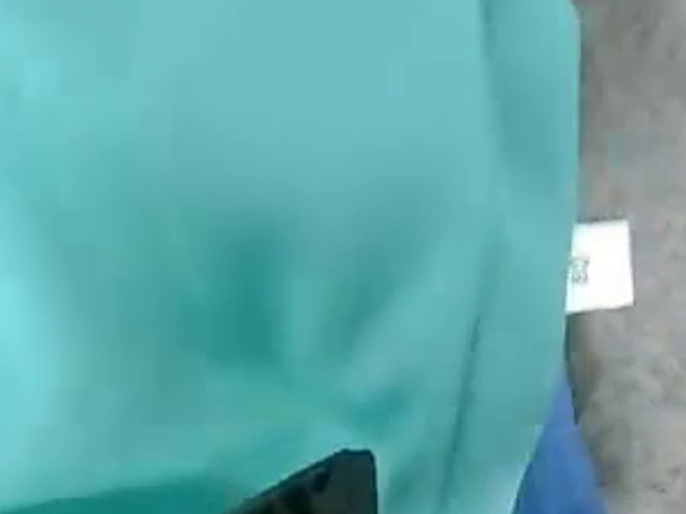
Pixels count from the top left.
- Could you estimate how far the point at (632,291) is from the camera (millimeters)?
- I'd say 198mm.
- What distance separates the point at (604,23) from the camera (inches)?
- The point at (604,23) sits about 7.7in away.
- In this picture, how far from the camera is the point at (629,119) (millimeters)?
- That's 196mm.
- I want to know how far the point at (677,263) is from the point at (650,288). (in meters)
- About 0.007m apart.
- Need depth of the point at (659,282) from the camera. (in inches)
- It's roughly 7.8in from the lens.
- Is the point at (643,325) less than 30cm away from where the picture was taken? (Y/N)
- Y
